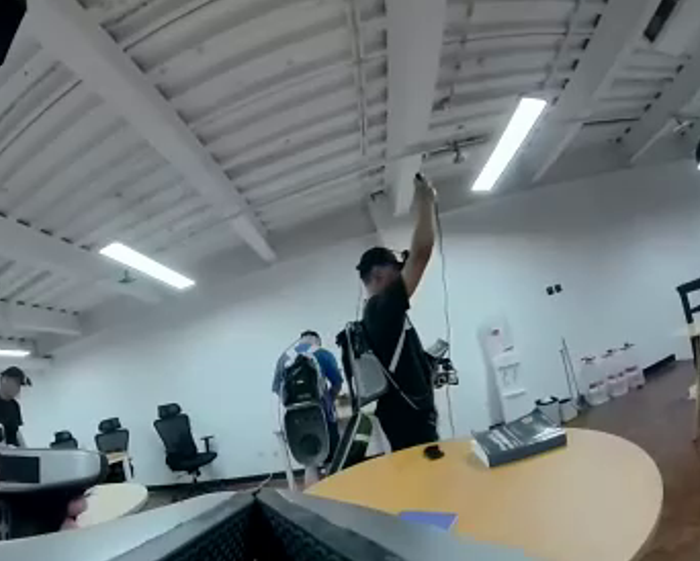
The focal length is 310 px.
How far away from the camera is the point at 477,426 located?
3231 mm

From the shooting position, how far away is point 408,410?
1432 mm

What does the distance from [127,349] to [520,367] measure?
5.00 m

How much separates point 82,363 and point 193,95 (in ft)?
14.29

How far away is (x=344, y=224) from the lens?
396.6cm

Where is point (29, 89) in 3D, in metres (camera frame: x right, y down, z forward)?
(-1.671, -1.236, 1.056)

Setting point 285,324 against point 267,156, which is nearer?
point 267,156

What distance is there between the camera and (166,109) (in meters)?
1.65

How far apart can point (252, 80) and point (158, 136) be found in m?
0.73

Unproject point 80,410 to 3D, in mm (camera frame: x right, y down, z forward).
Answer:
(-4086, 1927, 3279)

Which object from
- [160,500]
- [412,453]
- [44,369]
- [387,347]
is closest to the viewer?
[412,453]

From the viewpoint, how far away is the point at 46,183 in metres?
1.64

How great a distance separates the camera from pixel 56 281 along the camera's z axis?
2729 millimetres

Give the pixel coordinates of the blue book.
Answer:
[428,519]

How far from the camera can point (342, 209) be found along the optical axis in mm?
4018

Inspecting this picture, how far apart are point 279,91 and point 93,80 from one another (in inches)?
48.74

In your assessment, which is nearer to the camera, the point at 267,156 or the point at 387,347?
the point at 387,347

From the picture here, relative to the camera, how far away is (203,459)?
2919 mm
